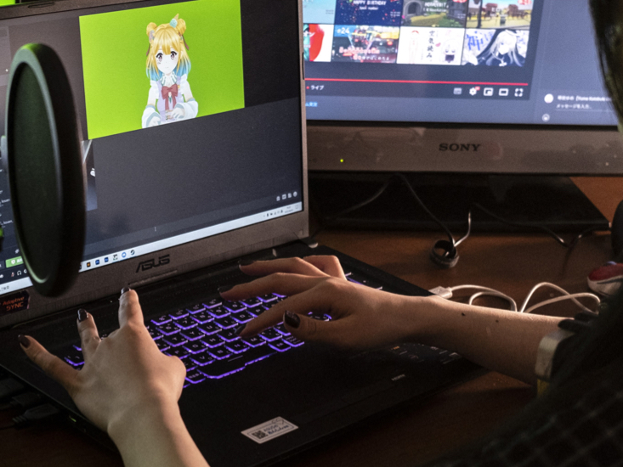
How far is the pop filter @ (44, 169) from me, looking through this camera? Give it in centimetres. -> 75.2 centimetres
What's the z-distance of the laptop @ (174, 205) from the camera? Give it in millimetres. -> 1175 millimetres
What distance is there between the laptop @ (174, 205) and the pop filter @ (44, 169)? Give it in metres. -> 0.430 metres
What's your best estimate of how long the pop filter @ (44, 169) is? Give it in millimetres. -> 152 millimetres
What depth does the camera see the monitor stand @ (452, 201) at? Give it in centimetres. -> 146.2 centimetres
